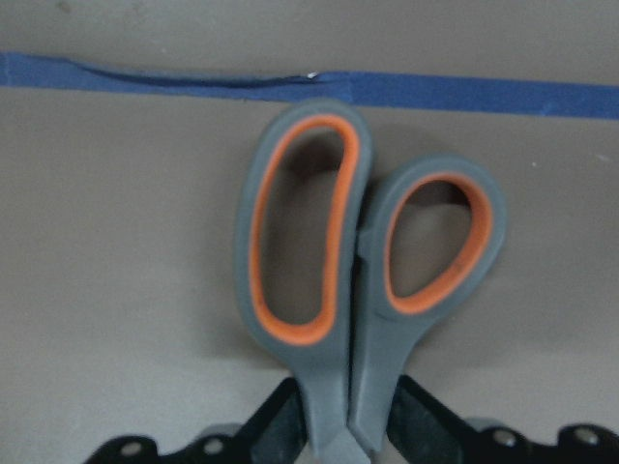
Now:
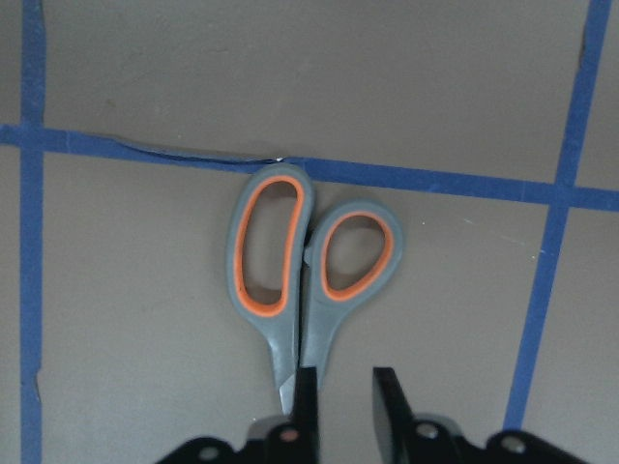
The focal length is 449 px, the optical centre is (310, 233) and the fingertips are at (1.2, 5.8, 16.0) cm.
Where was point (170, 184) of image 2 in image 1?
[154, 124]
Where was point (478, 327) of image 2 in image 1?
out of view
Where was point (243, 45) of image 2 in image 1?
out of view
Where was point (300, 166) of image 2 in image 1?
[345, 89]
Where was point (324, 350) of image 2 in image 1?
[389, 391]
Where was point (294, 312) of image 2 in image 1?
[343, 335]
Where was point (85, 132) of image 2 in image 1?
[30, 53]
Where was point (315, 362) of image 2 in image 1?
[375, 411]
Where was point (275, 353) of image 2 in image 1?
[313, 400]
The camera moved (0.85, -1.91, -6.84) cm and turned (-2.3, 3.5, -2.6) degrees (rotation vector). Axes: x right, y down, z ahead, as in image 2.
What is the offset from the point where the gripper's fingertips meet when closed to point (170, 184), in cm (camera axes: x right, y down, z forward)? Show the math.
Same point in image 1: (154, 124)
Lens distortion: small
Without the rotation = (154, 124) rotated by (2.3, -3.5, 2.6) degrees = (126, 94)
Parallax in y = 94 - 184 = -90 px
Pixels from centre = 94 - 233 = -139 px
Depth = (focal length · move down - pixels from centre · move ahead) / parallax = (449 · (-1.91) - (-139) · (-6.84)) / (-90) = (-857.59 - 950.76) / (-90) = -1808.35 / (-90) = 20.1 cm
Right of the camera = (x - centre x) · depth / focal length = (170 - 310) · 20.1 / 449 = -6.3 cm
Down from the camera = (y - centre y) · depth / focal length = (184 - 233) · 20.1 / 449 = -2.2 cm
From the fingertips = (right, down, depth) - fingertips = (-6.3, -2.2, 20.1) - (1.2, 5.8, 16.0) = (-7.5, -8.0, 4.1) cm
Is that point where the fingertips would close? no
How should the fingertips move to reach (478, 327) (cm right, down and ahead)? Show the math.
Same point in image 1: out of view, so can't triangulate
Depth ≈ 22.0 cm
Right of the camera = (x - centre x) · depth / focal length = (478 - 310) · 22.0 / 449 = 8.2 cm
Down from the camera = (y - centre y) · depth / focal length = (327 - 233) · 22.0 / 449 = 4.6 cm
From the fingertips = (right, down, depth) - fingertips = (8.2, 4.6, 22.0) - (1.2, 5.8, 16.0) = (7.0, -1.2, 6.0) cm
Is that point where the fingertips would close? no
